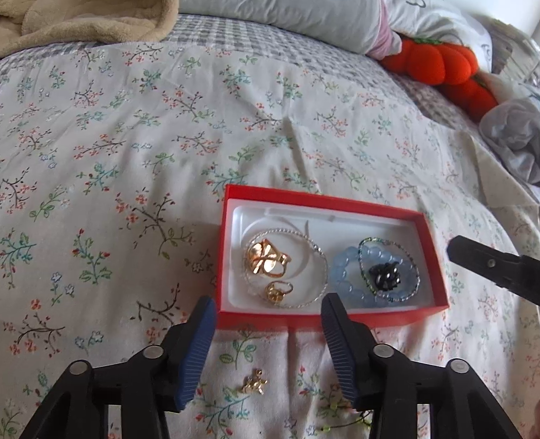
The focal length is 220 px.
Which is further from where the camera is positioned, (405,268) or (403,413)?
(405,268)

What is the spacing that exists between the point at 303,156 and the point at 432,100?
56.3cm

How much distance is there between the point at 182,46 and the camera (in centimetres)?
32.9

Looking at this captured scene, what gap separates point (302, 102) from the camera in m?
0.375

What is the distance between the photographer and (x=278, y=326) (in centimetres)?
16.9

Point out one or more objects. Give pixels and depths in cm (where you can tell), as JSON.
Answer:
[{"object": "pale blue beaded bracelet", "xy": [342, 270]}, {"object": "gold flower ring", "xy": [266, 261]}, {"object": "smaller gold ring", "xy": [278, 292]}, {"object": "red box", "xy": [327, 202], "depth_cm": 20.3}, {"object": "small gold charm", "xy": [255, 385], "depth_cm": 16.3}, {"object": "dark beaded strand", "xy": [411, 259]}]

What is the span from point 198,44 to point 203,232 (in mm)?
332

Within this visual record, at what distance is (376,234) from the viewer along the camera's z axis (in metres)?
0.214

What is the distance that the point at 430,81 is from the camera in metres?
0.610

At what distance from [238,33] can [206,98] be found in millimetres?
232

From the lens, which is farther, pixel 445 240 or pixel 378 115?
pixel 378 115

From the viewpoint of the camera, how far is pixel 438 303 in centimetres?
17.7

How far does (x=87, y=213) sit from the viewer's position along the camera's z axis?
19.5 cm

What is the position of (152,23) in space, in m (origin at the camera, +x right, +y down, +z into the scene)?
(-0.201, -0.340, 0.321)

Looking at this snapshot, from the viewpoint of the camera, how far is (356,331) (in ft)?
0.271

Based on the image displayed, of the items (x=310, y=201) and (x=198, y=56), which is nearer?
(x=310, y=201)

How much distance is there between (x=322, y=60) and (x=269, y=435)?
58.0cm

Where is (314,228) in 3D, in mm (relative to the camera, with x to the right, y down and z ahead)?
(35, 7, 208)
